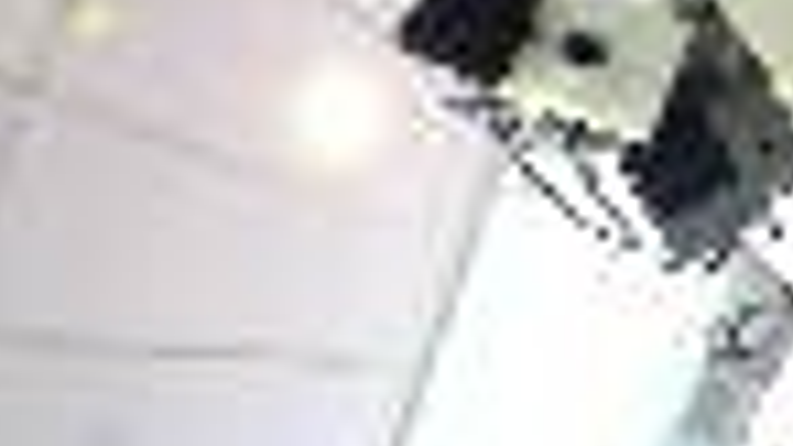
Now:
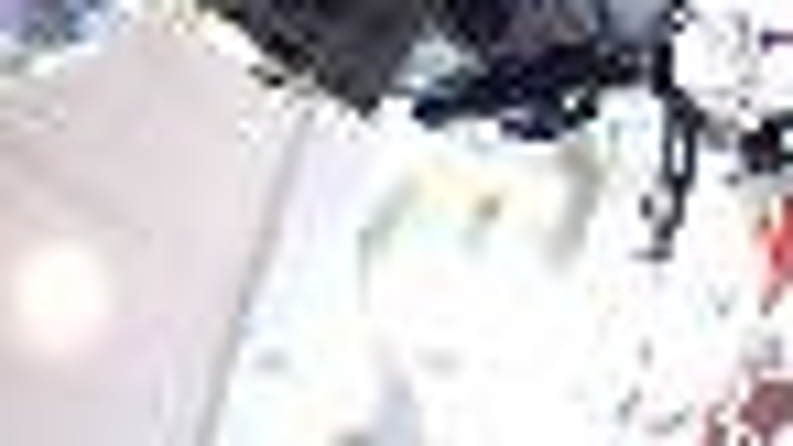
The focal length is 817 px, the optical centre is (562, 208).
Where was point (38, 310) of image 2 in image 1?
[317, 121]
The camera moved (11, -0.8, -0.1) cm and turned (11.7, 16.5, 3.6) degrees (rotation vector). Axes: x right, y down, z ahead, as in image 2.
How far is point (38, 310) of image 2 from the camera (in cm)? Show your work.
Same point in image 1: (317, 121)
Lens distortion: too large to triangulate
Estimated depth ≈ 192.7 cm
